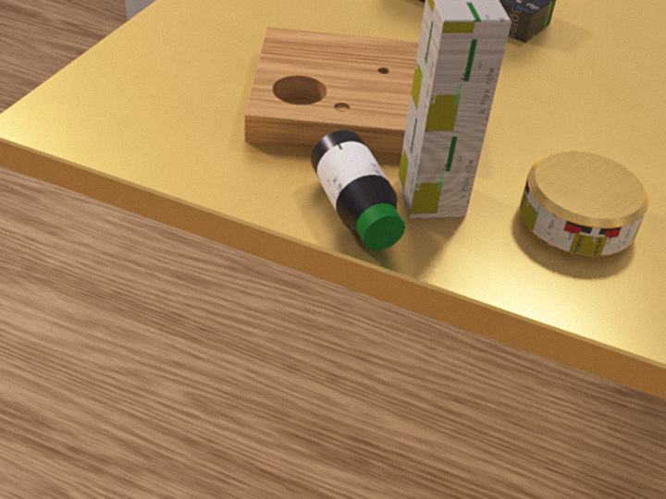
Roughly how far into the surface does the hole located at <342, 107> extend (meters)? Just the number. 0.003
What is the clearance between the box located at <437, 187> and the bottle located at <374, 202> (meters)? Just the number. 0.014
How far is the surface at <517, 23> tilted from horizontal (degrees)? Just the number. 90
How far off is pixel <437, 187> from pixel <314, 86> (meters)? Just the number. 0.166
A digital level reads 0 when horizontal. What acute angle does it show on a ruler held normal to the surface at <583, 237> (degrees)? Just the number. 0
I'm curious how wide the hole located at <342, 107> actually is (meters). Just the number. 0.013
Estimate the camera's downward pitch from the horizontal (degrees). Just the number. 42
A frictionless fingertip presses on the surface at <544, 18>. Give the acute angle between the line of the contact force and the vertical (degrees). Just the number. 90
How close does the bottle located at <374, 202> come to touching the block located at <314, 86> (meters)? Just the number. 0.025
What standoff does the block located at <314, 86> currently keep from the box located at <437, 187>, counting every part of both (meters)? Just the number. 0.023
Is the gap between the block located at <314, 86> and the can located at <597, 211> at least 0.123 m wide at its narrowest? No.
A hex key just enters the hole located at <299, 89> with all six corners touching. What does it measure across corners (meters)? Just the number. 0.044
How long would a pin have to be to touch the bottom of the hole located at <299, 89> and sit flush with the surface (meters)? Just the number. 0.023
